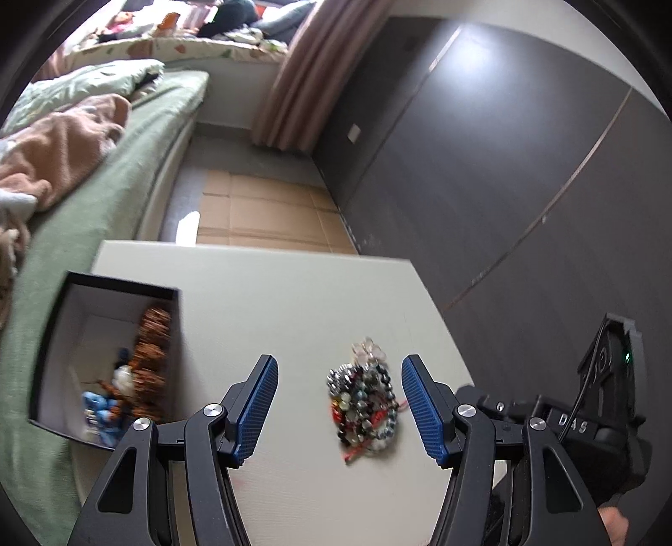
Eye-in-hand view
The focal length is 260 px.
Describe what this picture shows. A black gripper reaches over a white table holding a pile of beaded bracelets and an open box of small items, with a bed and a dark panelled wall around it.
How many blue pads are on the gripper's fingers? There are two blue pads on the gripper's fingers.
depth of the spot at (442, 297) 75.3 cm
Need depth of the white table at (269, 294) from the camera. 26.0 cm
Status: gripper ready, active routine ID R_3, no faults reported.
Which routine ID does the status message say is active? The active routine ID is R_3.
Taking depth into account, what's the distance between the white table at (269, 294) and the dark wall at (504, 168)? 69.3 cm
What depth does the camera see the spot at (261, 460) at? 15.9 cm
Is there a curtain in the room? Yes, there is.
